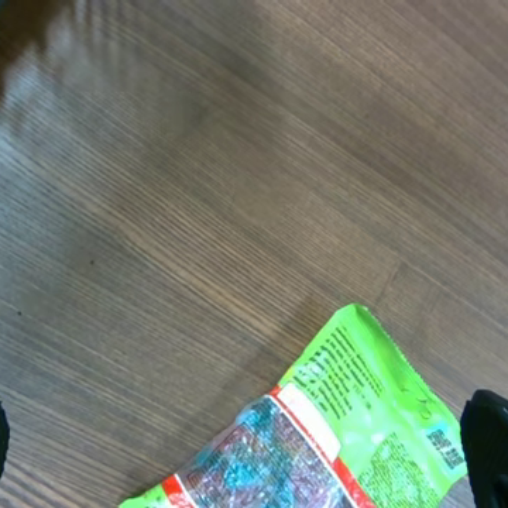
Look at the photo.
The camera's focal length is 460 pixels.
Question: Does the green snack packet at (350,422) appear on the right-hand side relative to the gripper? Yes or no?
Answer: yes

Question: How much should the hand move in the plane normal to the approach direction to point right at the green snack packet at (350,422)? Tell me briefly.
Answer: Move 66 millimeters to the right and 129 millimeters down.

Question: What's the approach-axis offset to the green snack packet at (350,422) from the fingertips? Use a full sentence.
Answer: Ignoring sideways offset, the green snack packet at (350,422) is ahead of the fingertips along the tool axis by 122 millimeters.

